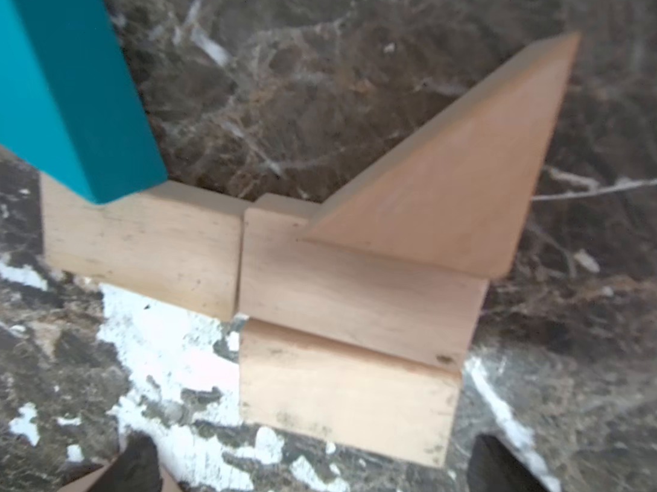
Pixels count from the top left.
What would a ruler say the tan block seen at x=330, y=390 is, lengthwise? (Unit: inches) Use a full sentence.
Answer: The estimate for the length of the tan block seen at x=330, y=390 is 2.3 inches.
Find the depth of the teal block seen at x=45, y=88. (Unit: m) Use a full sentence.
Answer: The distance from the camera to the teal block seen at x=45, y=88 is 0.086 meters.
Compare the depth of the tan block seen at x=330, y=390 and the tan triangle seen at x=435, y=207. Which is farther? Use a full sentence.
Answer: Of the tan block seen at x=330, y=390 and the tan triangle seen at x=435, y=207, the one sitting further away is the tan block.
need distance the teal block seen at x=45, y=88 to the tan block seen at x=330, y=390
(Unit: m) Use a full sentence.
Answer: The distance from the teal block seen at x=45, y=88 to the tan block seen at x=330, y=390 is 0.096 meters.
